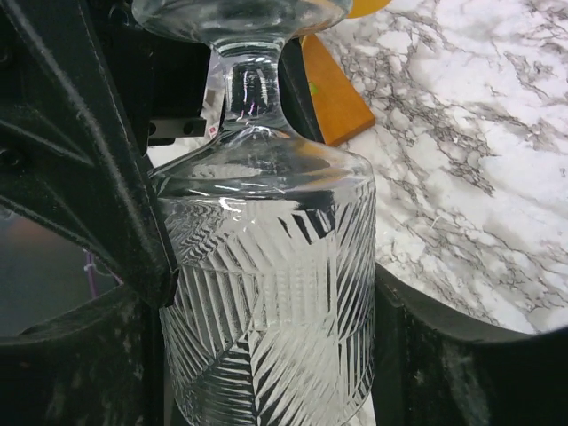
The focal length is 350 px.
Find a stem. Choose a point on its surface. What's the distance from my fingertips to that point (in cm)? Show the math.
Where the fingertips would meet: pixel (273, 261), depth ≈ 14.9 cm
Stem: pixel (249, 64), depth ≈ 9.5 cm
Forward = object depth - fingertip depth = 9.5 - 14.9 = -5.4 cm
Right of the fingertips ≈ -0.4 cm
Down from the fingertips ≈ -6.1 cm
Total distance = sqrt(forward^2 + right^2 + down^2) = sqrt((-5.4)^2 + (-0.4)^2 + (-6.1)^2) = 8.2 cm
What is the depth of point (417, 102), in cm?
50.6
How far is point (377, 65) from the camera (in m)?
0.548
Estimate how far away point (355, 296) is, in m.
0.094
